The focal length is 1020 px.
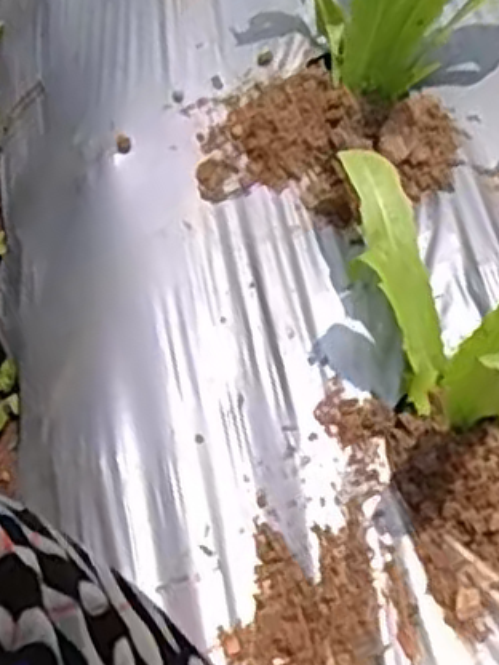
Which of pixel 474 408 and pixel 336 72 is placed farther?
pixel 336 72

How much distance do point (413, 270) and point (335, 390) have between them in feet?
0.230

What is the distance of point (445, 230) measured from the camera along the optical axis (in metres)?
0.532

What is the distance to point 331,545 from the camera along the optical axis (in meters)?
0.469

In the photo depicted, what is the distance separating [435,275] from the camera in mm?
521

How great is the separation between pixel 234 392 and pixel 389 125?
0.169m

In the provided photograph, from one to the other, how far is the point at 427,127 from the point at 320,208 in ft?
0.244

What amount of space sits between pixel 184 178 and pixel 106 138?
0.180ft

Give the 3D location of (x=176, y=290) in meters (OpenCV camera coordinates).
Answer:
(-0.038, -0.023, 0.535)

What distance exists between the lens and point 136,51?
60.1 cm

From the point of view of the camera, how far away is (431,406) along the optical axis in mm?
488

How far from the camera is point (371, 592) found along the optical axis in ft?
1.499

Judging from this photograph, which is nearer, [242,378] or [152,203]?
[242,378]

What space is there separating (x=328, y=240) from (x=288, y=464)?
0.123 metres

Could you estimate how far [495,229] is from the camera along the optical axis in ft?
1.744

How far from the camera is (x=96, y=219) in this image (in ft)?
1.867

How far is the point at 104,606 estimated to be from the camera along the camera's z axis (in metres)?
0.274

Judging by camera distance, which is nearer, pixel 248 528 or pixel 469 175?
pixel 248 528

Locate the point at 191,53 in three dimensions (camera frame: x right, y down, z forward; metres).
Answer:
(-0.035, -0.166, 0.595)

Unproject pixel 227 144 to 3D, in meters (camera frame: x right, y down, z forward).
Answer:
(-0.012, -0.105, 0.564)

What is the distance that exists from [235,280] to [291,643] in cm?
18.2
